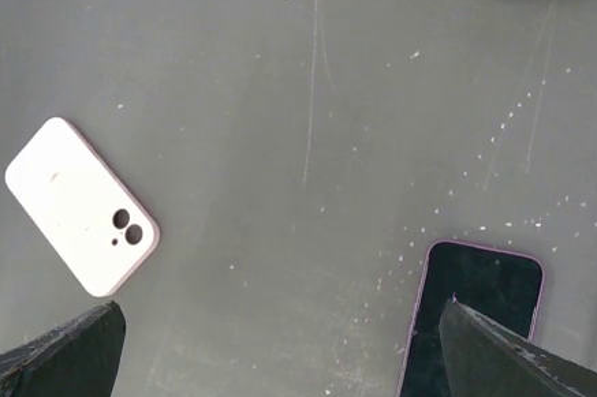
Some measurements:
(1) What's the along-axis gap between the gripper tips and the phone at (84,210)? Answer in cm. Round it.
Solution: 22
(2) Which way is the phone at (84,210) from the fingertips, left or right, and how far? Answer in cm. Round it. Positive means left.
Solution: +17
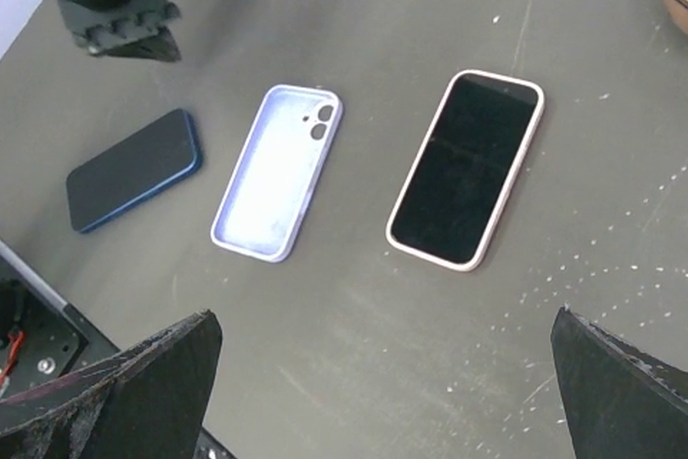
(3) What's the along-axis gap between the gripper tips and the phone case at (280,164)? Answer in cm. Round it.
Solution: 28
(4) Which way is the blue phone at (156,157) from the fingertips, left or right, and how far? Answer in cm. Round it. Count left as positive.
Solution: +22
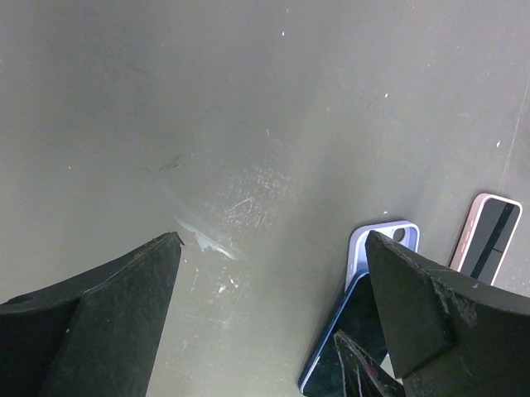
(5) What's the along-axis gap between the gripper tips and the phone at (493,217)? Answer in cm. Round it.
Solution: 14
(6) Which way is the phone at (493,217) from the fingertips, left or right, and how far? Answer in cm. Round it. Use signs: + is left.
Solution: -25
